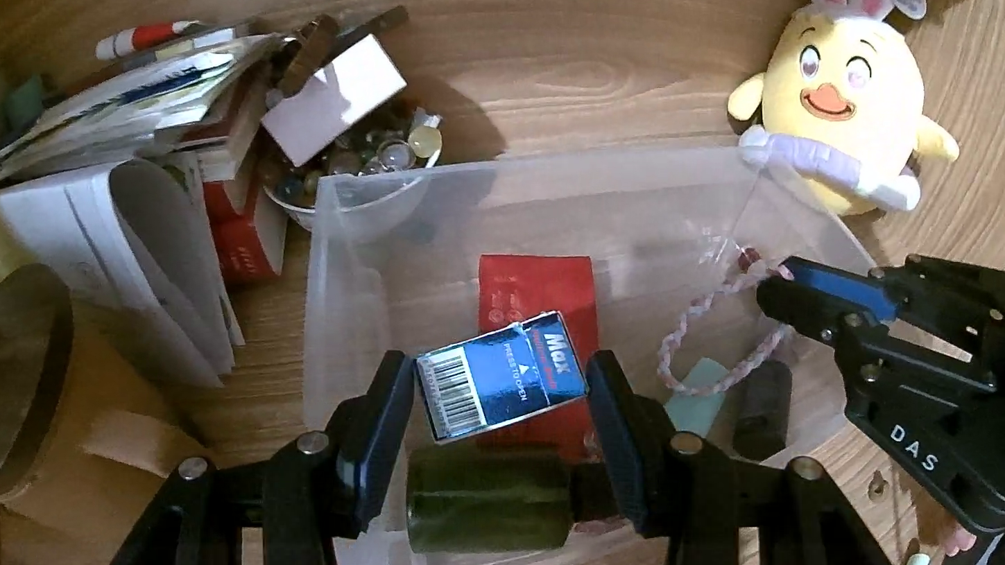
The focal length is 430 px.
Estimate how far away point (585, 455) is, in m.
0.159
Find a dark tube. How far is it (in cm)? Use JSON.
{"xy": [761, 405], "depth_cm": 15.5}
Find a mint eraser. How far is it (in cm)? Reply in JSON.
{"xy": [692, 408], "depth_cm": 17.0}
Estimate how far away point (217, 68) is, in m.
0.132
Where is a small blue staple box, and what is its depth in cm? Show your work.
Position in the image: (501, 394)
Endpoints: (424, 403), (574, 352)
Span in the image = sqrt((574 - 424)**2 + (403 - 352)**2) = 158 px
Physical span ~ 4.6 cm
Distance = focal length * physical span / span in the image = 430 * 4.6 / 158 = 12.5 cm
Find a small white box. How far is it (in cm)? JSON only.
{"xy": [335, 97], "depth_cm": 19.0}
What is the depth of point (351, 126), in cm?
22.2
